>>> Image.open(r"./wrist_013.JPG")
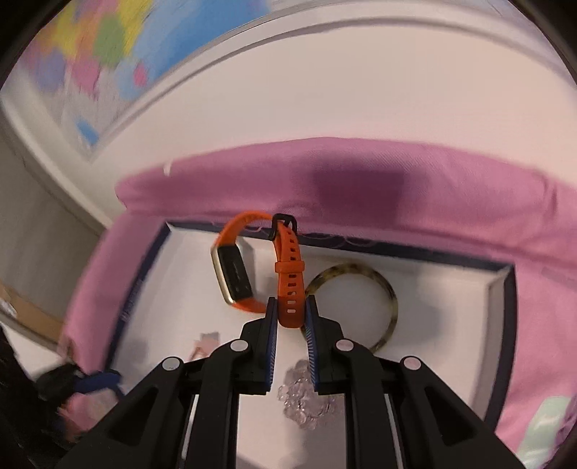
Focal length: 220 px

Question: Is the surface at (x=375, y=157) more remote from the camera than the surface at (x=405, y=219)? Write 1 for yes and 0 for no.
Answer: 0

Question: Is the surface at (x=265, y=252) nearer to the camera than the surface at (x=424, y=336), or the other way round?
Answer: the surface at (x=424, y=336)

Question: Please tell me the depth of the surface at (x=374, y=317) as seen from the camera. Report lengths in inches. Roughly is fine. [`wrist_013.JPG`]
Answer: approx. 5 inches

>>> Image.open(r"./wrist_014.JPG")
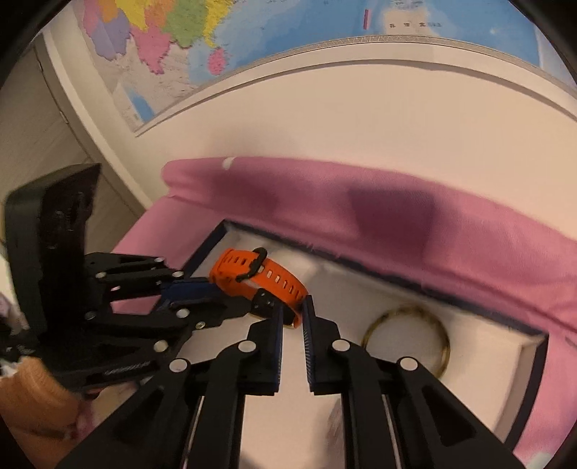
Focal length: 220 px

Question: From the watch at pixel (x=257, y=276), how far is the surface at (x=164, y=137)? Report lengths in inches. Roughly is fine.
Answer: approx. 17 inches

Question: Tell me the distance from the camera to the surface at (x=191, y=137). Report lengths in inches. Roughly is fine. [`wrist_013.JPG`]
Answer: approx. 9 inches

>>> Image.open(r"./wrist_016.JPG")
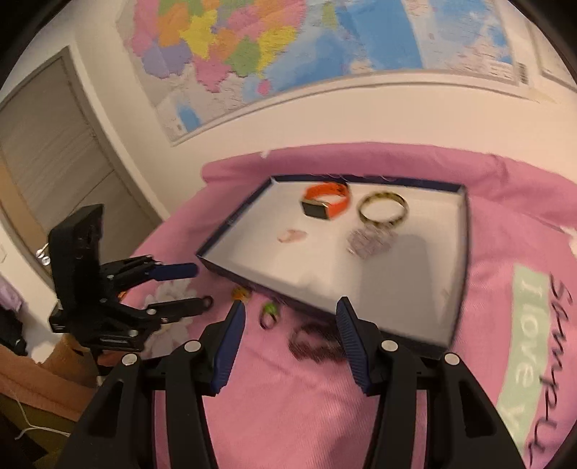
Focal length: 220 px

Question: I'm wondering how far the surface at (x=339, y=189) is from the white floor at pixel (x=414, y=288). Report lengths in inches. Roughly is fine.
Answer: approx. 7 inches

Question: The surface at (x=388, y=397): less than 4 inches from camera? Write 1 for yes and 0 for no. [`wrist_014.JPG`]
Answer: 1

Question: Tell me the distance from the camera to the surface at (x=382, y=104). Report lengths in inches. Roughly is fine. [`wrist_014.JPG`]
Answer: approx. 5 inches

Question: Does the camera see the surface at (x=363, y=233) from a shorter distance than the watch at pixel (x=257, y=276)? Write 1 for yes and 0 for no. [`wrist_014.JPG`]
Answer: 0

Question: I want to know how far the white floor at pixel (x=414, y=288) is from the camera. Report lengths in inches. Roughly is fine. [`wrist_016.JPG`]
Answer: approx. 7 inches

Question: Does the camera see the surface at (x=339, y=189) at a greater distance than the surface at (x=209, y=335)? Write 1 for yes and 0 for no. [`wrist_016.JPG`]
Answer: 1

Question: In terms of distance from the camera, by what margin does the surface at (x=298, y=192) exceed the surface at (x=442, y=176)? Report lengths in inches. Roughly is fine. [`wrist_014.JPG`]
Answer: approx. 4 inches

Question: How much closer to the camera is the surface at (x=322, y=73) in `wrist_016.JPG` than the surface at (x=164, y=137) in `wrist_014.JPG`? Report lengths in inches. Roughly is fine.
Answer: 5 inches

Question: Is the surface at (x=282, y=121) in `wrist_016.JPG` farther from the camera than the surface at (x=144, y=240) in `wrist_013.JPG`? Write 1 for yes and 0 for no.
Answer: 1

